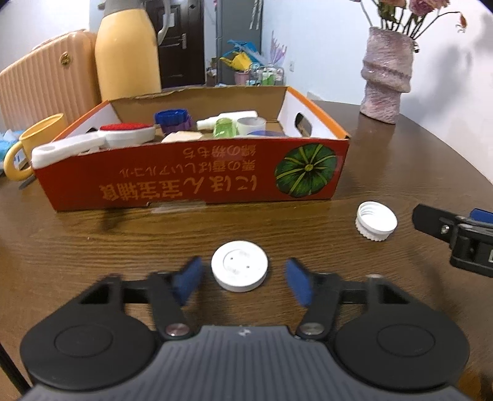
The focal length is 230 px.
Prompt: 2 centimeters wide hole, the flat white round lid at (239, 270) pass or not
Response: No

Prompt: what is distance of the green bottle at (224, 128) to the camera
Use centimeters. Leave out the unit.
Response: 29.8

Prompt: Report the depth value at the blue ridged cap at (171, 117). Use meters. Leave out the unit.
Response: 0.316

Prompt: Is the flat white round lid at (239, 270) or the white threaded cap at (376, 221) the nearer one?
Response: flat white round lid

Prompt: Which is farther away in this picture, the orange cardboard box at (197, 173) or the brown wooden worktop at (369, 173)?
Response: brown wooden worktop

